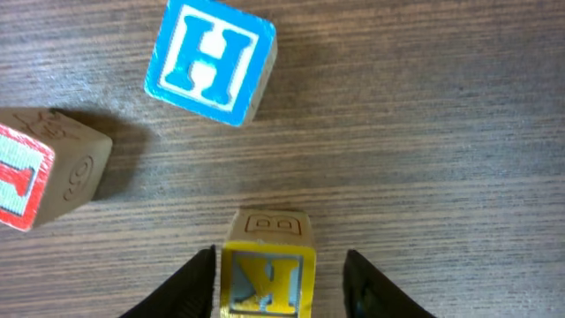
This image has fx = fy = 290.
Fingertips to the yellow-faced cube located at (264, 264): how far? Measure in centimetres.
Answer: approximately 1 cm
